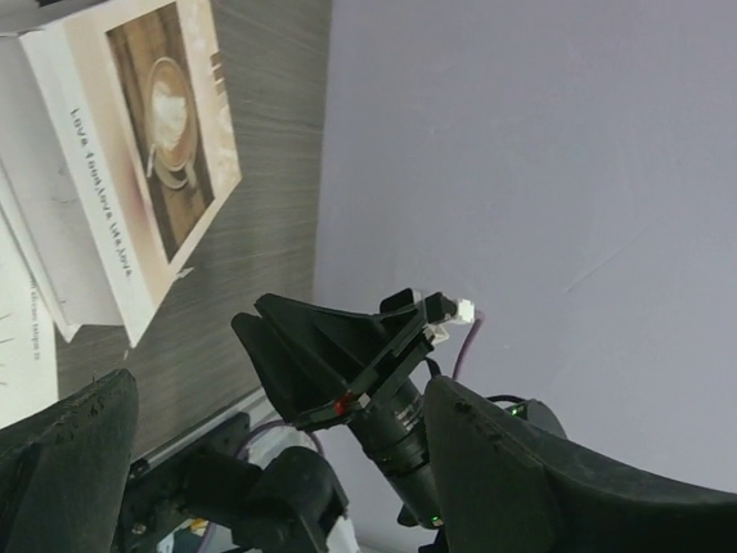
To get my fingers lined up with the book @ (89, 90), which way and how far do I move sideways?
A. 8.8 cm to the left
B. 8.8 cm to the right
A.
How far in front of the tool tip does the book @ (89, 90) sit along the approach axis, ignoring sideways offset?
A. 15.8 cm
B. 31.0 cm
A.
